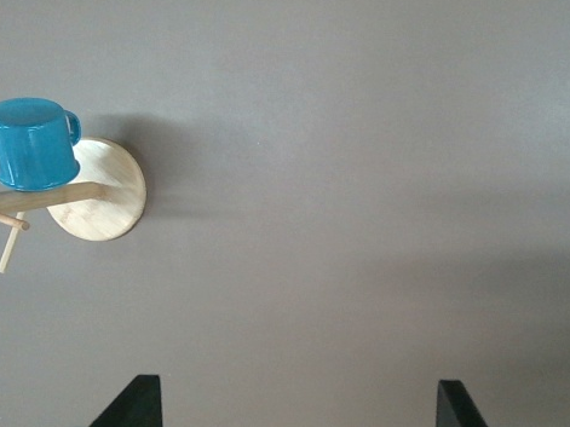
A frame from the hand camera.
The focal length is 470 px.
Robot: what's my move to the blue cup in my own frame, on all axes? Left: 26.3 cm; up: 12.7 cm; forward: 28.1 cm
